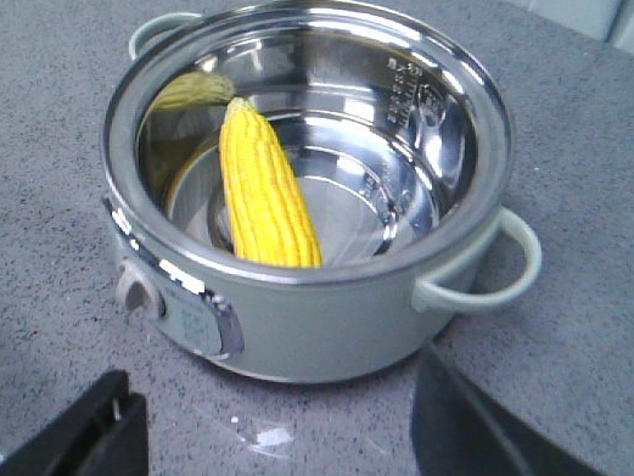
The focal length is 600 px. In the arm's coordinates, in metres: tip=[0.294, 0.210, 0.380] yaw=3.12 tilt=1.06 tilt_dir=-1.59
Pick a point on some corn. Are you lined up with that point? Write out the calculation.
Corn: pixel (271, 225)
Going straight down, the gripper lands: below the image
Gap right in the image ≈ -0.002 m
Gap up in the image ≈ 0.184 m
Image right, in the arm's axes = (cos(yaw), sin(yaw)) = (cos(3.12), sin(3.12)) = (-1.000, 0.022)
Image up, in the arm's axes = (-sin(yaw), cos(yaw)) = (-0.022, -1.000)
Move = gap right · image right + gap up · image up = -0.002 · (-1.000, 0.022) + 0.184 · (-0.022, -1.000) = (-0.002, -0.184) m
New position = tip + move = (0.294, 0.210) + (-0.002, -0.184) = (0.292, 0.026) m
Distance to move = √((-0.002)² + (-0.184)²) = 0.184 m
Lined up (within 0.02 m)? 0.184 ≥ 0.02, so no
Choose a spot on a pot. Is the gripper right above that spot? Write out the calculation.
Pot: pixel (387, 118)
Going straight down, the gripper lands: below the image
Gap right in the image ≈ 0.082 m
Gap up in the image ≈ 0.294 m
Image right, in the arm's axes = (cos(yaw), sin(yaw)) = (cos(3.12), sin(3.12)) = (-1.000, 0.022)
Image up, in the arm's axes = (-sin(yaw), cos(yaw)) = (-0.022, -1.000)
Move = gap right · image right + gap up · image up = 0.082 · (-1.000, 0.022) + 0.294 · (-0.022, -1.000) = (-0.088, -0.292) m
New position = tip + move = (0.294, 0.210) + (-0.088, -0.292) = (0.206, -0.082) m
Distance to move = √((-0.088)² + (-0.292)²) = 0.305 m
Lined up (within 0.02 m)? 0.305 ≥ 0.02, so no
